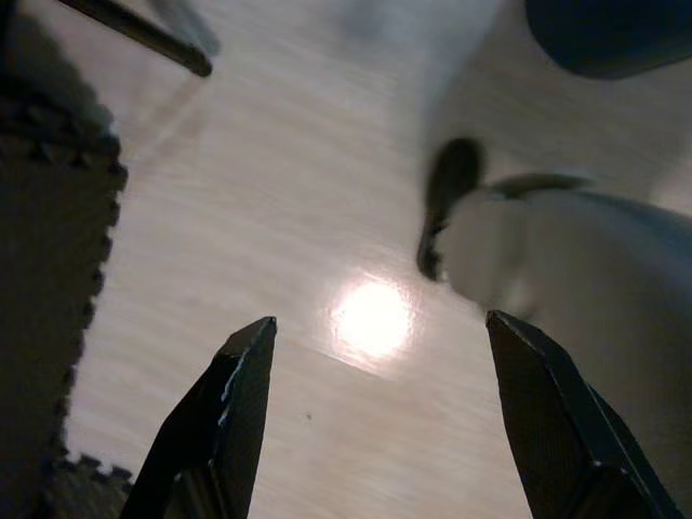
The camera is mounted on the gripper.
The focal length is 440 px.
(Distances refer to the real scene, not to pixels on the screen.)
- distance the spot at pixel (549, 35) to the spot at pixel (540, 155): 142mm
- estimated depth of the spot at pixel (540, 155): 558mm
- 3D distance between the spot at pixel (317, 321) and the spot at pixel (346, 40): 379mm
